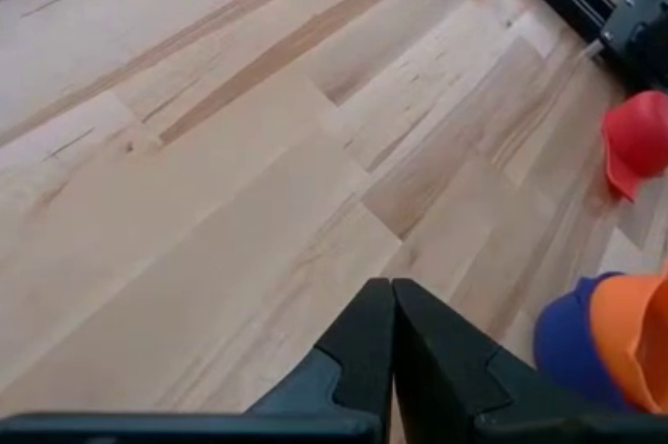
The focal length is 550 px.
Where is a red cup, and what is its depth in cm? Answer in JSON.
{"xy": [650, 136], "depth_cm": 47.5}
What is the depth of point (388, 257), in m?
0.328
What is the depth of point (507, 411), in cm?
5.8
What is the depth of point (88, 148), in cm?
27.2
